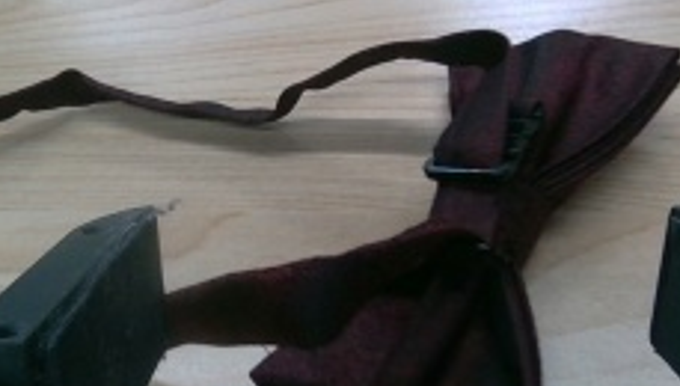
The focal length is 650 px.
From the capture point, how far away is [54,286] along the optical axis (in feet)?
0.245

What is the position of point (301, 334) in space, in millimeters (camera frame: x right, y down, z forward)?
(-7, 25, 112)

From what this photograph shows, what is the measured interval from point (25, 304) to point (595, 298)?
11.2cm

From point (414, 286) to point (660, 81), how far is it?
0.247 feet

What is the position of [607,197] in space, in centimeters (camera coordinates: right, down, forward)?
(6.4, 0.1, 15.2)

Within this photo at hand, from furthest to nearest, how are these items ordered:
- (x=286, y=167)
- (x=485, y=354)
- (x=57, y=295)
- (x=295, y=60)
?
1. (x=295, y=60)
2. (x=286, y=167)
3. (x=485, y=354)
4. (x=57, y=295)

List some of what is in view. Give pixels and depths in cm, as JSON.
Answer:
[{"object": "thin strap", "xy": [28, 102], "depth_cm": 19.9}, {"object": "small black clasp", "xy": [521, 135], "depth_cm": 13.9}]

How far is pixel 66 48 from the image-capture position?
0.719ft

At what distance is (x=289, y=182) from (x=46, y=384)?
10.9 centimetres

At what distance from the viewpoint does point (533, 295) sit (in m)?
0.141

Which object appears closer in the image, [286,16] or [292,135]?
[292,135]

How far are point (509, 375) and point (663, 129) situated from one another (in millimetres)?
81

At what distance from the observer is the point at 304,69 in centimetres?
19.5

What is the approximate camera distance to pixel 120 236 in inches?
3.43

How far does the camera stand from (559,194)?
5.85 inches

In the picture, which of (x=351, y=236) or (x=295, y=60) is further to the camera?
(x=295, y=60)

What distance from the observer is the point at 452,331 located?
0.125 metres

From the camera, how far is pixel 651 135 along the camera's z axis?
160 millimetres
